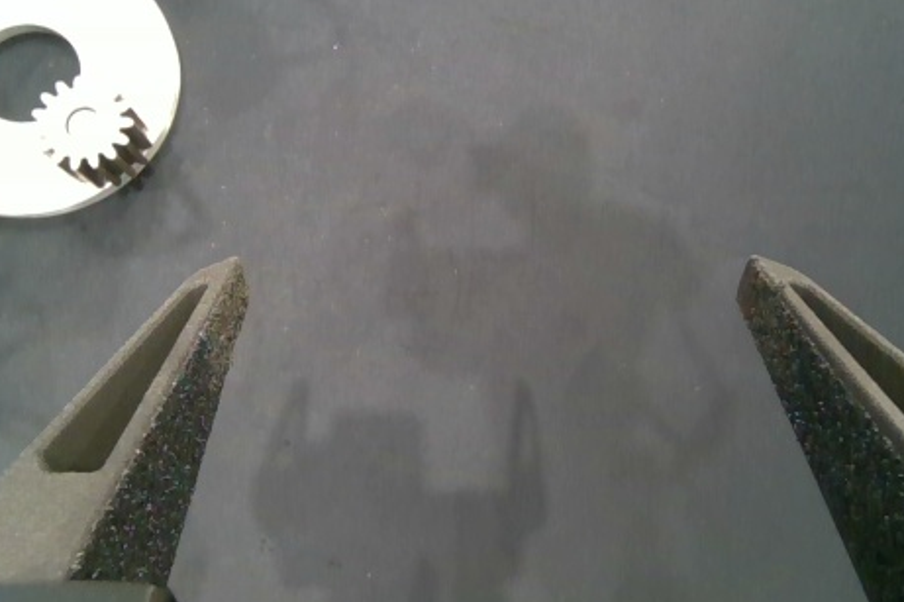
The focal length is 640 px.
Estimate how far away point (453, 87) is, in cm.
32.4
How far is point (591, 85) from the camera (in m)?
0.33
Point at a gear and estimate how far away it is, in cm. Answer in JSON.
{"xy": [97, 142], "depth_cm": 28.2}
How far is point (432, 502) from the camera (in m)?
0.29
